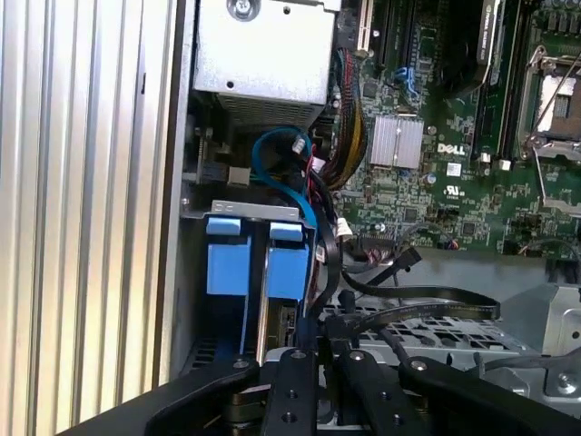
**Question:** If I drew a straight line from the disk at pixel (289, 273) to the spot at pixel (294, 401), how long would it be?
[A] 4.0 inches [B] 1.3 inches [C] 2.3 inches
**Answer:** A

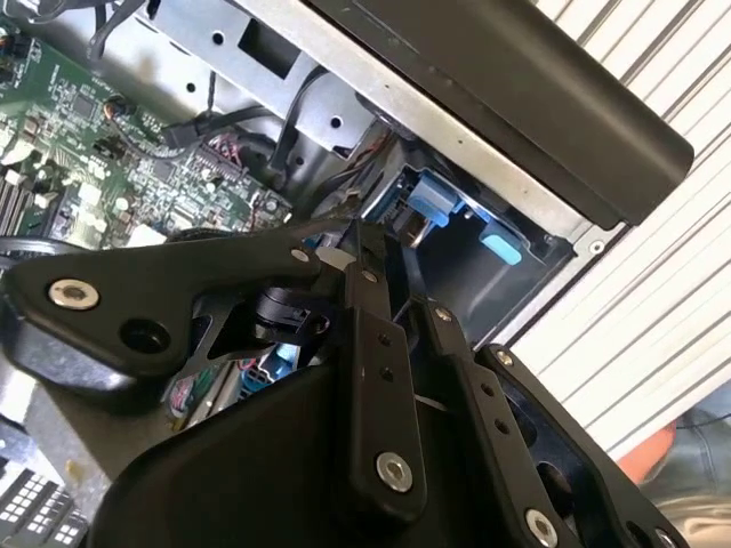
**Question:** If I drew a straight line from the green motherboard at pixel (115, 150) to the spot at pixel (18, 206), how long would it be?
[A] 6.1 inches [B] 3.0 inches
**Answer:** B

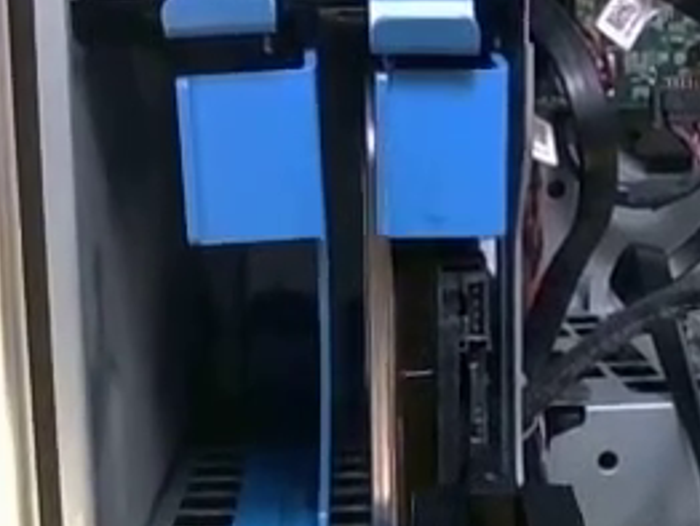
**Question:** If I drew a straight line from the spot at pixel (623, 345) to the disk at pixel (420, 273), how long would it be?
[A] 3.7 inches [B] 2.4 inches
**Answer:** A

